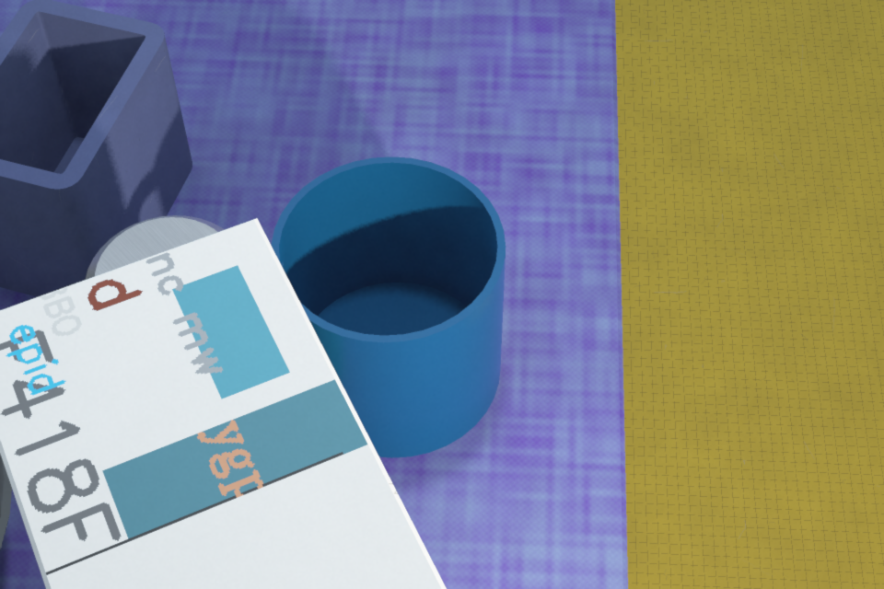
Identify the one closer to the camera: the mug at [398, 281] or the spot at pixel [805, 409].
The mug at [398, 281]
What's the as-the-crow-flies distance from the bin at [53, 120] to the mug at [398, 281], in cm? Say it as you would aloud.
Seventeen centimetres
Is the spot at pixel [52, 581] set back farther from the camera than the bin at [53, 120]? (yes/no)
No
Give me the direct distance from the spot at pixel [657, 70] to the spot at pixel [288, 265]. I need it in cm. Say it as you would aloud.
One hundred thirty centimetres
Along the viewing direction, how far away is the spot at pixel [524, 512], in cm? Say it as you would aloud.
Fifty-eight centimetres
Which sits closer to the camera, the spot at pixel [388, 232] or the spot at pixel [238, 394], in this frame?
The spot at pixel [238, 394]
